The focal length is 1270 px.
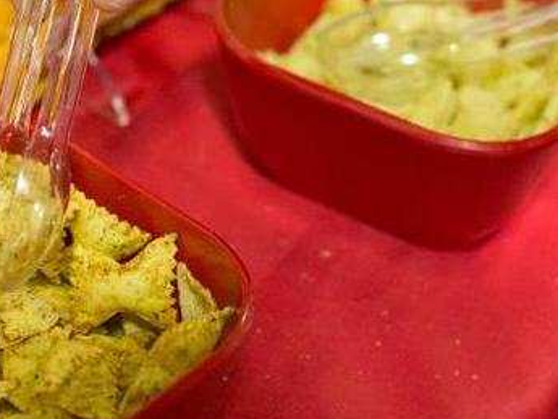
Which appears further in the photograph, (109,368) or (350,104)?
(350,104)

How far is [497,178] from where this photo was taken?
2.53ft

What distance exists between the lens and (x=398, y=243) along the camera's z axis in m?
0.83

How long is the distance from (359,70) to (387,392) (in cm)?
23

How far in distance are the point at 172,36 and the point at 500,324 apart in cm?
35

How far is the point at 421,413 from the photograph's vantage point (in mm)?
736

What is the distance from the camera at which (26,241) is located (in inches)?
25.8

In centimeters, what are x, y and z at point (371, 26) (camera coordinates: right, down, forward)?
(6, -13, 89)

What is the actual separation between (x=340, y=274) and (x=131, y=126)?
192 mm

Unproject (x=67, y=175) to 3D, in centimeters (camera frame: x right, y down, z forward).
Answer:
(-12, -2, 69)

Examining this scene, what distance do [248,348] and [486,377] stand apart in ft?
0.46

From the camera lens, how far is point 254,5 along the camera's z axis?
2.95 ft

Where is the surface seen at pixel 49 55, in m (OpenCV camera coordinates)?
(-0.12, -0.08, 0.68)

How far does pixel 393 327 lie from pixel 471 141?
0.41ft

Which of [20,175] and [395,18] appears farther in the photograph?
[395,18]

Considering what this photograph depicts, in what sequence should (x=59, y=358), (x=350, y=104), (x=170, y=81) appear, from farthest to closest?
(x=170, y=81), (x=350, y=104), (x=59, y=358)

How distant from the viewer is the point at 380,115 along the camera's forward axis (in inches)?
29.7

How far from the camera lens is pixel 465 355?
773 millimetres

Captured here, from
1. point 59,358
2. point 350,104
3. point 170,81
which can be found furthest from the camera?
point 170,81

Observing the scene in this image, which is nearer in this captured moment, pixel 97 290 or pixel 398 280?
pixel 97 290

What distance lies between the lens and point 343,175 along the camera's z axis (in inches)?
32.1

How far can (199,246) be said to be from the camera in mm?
665

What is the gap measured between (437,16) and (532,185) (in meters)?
0.16
